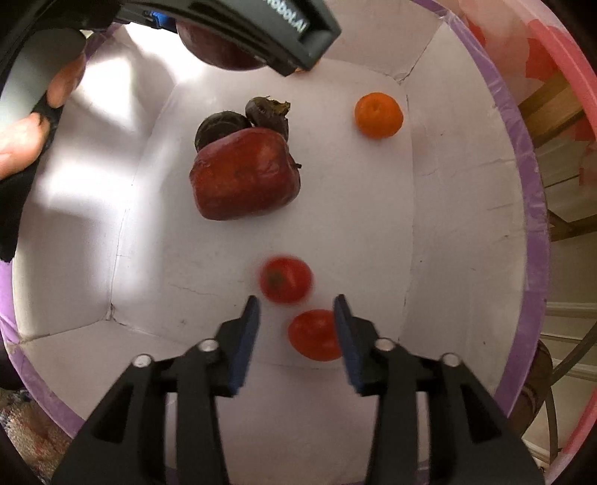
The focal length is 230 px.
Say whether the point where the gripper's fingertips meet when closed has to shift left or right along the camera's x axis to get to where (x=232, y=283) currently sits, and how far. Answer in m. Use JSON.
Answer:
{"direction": "left", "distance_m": 0.051}

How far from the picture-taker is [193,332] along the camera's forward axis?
165mm

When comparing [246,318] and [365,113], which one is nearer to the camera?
[246,318]

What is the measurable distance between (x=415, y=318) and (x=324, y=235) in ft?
0.335

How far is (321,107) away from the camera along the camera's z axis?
7.39 inches

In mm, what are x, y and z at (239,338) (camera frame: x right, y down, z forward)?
(-21, 34, 76)

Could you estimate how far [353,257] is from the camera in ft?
0.585

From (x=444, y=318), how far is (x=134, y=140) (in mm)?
293

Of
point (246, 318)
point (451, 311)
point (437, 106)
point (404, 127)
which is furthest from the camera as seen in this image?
point (404, 127)

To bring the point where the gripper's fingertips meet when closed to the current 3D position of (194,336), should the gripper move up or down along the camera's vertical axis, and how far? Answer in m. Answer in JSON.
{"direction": "down", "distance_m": 0.038}

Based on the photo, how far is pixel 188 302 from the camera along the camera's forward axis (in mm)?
167

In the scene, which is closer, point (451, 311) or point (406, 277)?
point (451, 311)

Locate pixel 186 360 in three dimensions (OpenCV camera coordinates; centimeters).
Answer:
(-3.6, 3.7, 6.1)

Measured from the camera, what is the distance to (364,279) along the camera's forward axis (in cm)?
17.8

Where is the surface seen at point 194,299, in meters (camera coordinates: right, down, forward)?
(-0.083, 0.043, 0.168)

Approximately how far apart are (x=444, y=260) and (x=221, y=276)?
0.551 ft

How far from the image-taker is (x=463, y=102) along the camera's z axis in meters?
0.113

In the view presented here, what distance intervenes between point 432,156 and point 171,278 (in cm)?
24.3

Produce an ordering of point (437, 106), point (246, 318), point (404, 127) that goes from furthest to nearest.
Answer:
point (404, 127), point (437, 106), point (246, 318)

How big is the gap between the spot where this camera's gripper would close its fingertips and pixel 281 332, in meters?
0.053

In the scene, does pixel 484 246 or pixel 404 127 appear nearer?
pixel 484 246

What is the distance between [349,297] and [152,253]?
0.558 feet

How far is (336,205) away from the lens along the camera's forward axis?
181mm

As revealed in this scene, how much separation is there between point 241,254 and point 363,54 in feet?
0.778

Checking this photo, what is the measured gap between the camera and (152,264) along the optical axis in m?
0.168

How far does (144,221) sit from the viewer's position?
169 mm

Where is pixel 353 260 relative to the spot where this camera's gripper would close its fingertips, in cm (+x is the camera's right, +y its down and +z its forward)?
(4.3, -2.5, 4.9)
